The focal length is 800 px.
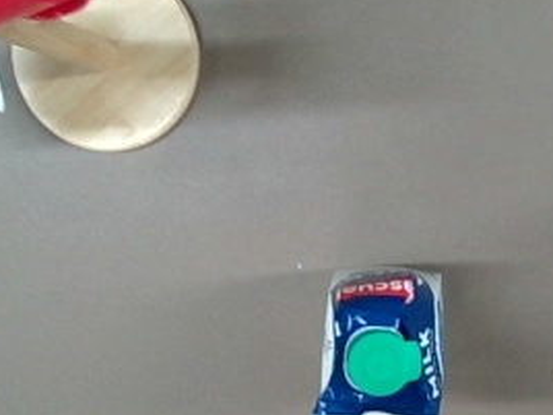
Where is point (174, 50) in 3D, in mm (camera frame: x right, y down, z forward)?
(-66, -102, 564)

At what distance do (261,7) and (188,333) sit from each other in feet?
0.757

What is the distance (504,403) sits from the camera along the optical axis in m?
0.549

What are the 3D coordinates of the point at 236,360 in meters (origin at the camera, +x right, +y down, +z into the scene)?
(-0.029, 0.111, 0.579)

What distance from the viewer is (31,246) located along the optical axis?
0.598m

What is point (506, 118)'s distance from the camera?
54.0 centimetres

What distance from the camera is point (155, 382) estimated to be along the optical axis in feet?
1.933

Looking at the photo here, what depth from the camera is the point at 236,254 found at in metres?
0.574

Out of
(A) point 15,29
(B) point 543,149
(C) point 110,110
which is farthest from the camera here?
(C) point 110,110

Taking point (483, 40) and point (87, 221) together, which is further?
point (87, 221)

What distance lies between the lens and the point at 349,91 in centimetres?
55.6

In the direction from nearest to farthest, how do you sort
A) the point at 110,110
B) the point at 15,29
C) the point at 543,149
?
1. the point at 15,29
2. the point at 543,149
3. the point at 110,110

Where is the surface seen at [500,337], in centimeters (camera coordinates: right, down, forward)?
(15.8, 9.2, 54.8)

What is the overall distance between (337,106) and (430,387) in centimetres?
24.3

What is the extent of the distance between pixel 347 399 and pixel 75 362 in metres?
0.289

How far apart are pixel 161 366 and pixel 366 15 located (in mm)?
285

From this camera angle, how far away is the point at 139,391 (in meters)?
0.592

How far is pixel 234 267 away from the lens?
0.575m

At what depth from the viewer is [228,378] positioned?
0.581 meters

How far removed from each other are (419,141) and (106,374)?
11.07 inches

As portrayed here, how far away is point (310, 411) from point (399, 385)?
0.219m

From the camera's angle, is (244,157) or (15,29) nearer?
(15,29)

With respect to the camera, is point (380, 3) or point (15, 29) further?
point (380, 3)
